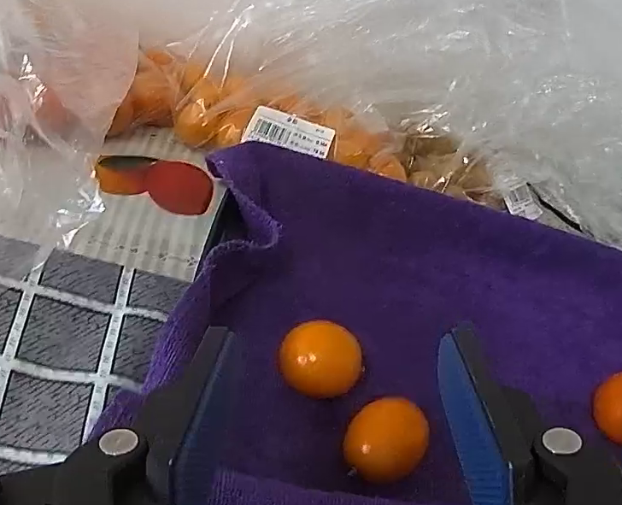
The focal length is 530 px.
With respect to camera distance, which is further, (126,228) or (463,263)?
(463,263)

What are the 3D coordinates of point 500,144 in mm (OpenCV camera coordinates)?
(144, -81, 377)

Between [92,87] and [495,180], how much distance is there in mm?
274

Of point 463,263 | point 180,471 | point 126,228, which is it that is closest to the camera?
point 180,471

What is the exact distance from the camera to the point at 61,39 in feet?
0.912

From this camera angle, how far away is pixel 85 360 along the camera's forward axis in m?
0.198

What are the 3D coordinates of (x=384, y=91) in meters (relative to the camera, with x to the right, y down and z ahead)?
(0.055, -0.120, 0.377)

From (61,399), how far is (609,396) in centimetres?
25.9

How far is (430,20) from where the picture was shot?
1.177 feet

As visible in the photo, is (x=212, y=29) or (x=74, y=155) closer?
(x=74, y=155)

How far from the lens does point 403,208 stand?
1.024 feet

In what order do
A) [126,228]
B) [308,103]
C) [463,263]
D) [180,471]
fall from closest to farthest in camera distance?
1. [180,471]
2. [126,228]
3. [463,263]
4. [308,103]

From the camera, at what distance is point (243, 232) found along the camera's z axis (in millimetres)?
252

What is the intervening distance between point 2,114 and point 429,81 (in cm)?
30.1

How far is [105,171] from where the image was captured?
301mm

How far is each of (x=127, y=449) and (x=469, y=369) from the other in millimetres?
63

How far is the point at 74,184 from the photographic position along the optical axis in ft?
0.727

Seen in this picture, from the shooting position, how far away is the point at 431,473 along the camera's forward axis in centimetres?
20.4

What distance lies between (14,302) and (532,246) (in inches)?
12.02

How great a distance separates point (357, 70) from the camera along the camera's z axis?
36.7cm

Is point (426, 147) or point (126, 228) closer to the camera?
point (126, 228)

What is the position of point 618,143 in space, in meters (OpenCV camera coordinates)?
(0.263, -0.089, 0.388)

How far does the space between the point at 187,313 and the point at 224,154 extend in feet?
0.374
